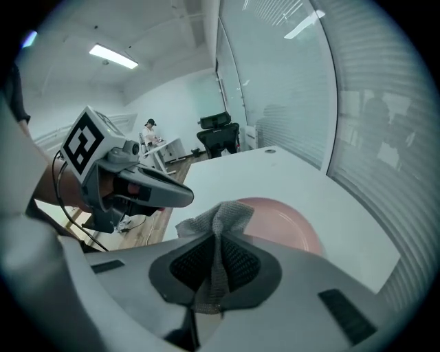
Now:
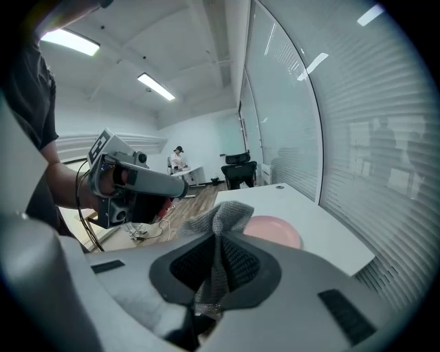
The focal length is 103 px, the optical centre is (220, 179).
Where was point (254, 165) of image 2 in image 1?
[236, 129]
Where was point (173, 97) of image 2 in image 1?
[136, 65]
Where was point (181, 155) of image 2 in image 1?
[154, 129]
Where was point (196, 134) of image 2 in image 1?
[168, 102]
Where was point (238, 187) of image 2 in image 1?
[220, 155]
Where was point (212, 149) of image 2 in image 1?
[188, 116]
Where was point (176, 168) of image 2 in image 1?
[150, 144]
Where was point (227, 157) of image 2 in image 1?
[202, 120]
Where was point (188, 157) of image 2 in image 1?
[162, 129]
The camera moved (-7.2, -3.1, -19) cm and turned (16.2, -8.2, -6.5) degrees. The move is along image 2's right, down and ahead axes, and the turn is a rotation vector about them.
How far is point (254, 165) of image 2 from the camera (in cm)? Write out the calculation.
Match in image 1: (236, 129)
Lens distortion: small
With the camera's turn undone = (236, 129) rotated by (-16.2, 8.2, 6.5) degrees = (253, 163)
Shift in y = 163 - 165 = -2 px, too small to triangulate
Depth ≈ 141.3 cm
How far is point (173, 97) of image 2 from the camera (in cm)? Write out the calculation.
Match in image 1: (136, 65)
Lens distortion: too large to triangulate
Depth ≈ 219.3 cm
